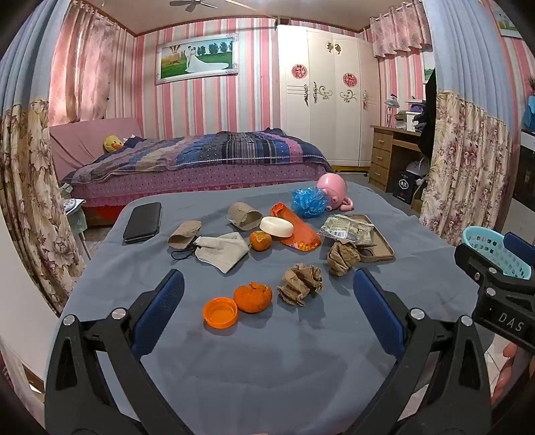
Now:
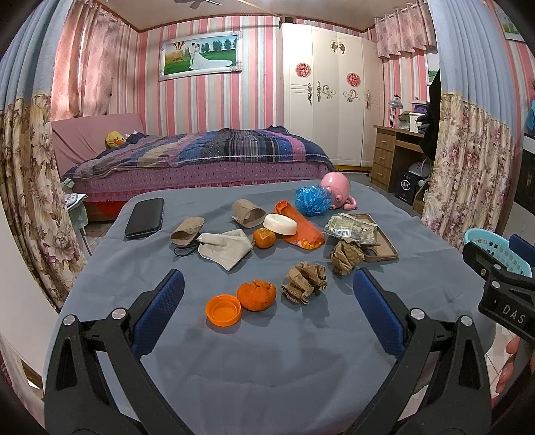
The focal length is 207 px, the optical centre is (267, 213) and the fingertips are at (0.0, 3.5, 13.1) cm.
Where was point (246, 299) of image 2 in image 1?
[243, 301]
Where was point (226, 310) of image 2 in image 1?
[223, 312]
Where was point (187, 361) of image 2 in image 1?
[186, 362]
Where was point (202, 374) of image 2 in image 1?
[199, 375]
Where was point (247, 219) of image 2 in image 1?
[244, 222]
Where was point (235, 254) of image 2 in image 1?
[232, 257]
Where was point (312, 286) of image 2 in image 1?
[307, 288]
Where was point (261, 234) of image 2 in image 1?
[258, 236]
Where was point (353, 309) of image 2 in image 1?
[352, 310]
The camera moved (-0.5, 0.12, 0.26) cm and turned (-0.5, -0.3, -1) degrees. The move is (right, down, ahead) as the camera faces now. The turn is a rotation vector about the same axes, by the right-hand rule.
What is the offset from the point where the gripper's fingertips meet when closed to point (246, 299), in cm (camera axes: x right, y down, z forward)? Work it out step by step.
Same point in image 1: (243, 301)
Lens distortion: small
Corrected for the turn = (243, 301) rotated by (0.5, 0.3, 1) degrees = (243, 298)
Shift in x = 243 - 246 = -3 px, too small to triangulate
Estimated depth ~ 21.5 cm
Right of the camera ~ -2.3 cm
Down from the camera ~ 9.6 cm
From the fingertips = (right, down, depth) - fingertips = (-2.3, 9.6, 21.5) - (0.0, 3.5, 13.1) = (-2.3, 6.1, 8.4) cm
Between the fingers? no
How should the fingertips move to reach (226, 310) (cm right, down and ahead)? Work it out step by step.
Same point in image 1: (223, 312)
Lens distortion: too large to triangulate
Estimated depth ~ 21.6 cm
Right of the camera ~ -4.7 cm
Down from the camera ~ 11.2 cm
From the fingertips = (right, down, depth) - fingertips = (-4.7, 11.2, 21.6) - (0.0, 3.5, 13.1) = (-4.7, 7.7, 8.5) cm
Between the fingers? no
